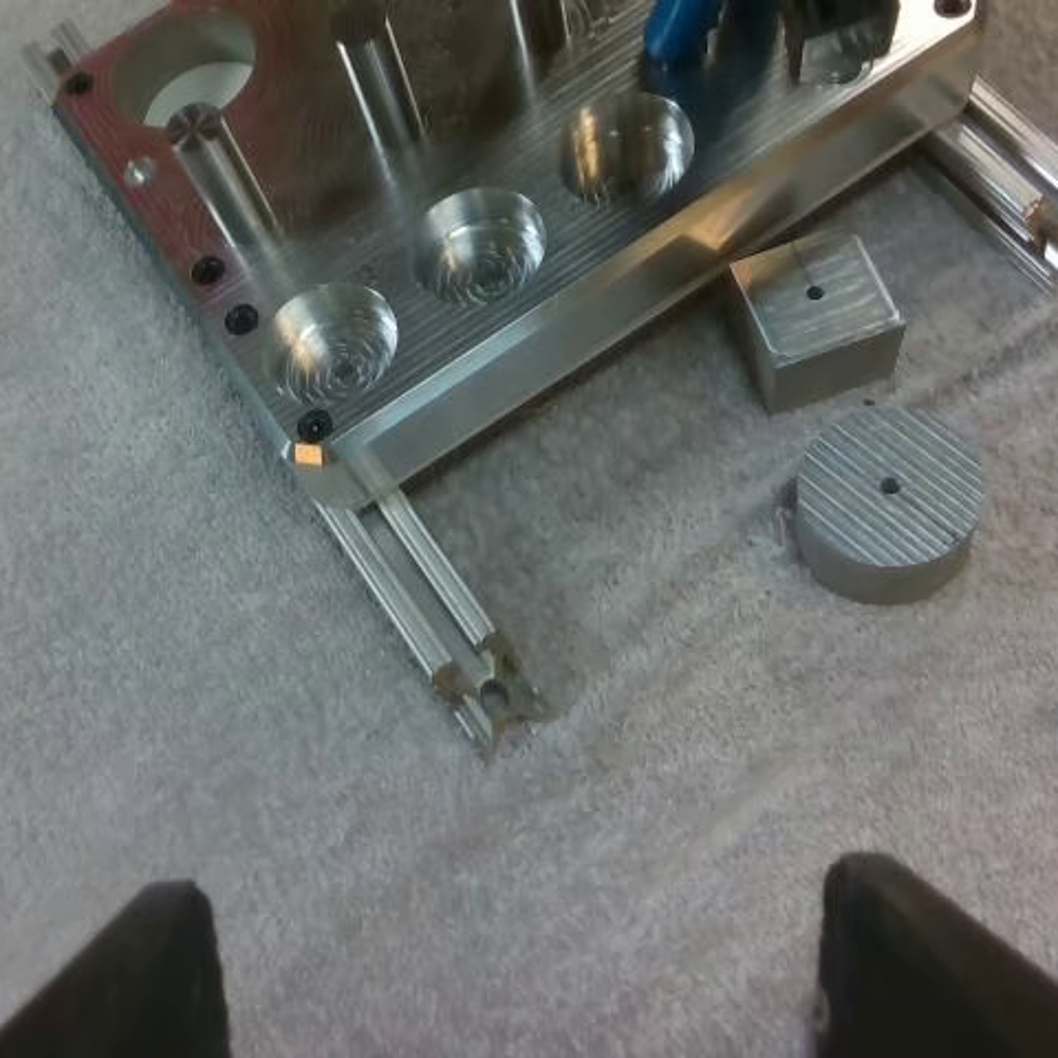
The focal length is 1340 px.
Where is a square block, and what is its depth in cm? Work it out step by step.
Location: (814, 307)
Edges: (794, 244), (843, 390)
Span in pixels = √((843 − 794)² + (390 − 244)²) = 154 px
Actual span ≈ 4.7 cm
Depth = focal length × actual span ÷ span in pixels = 1340 × 4.7 ÷ 154 = 40.9 cm
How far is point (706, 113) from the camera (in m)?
0.397
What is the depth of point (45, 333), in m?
0.487
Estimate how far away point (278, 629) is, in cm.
42.3
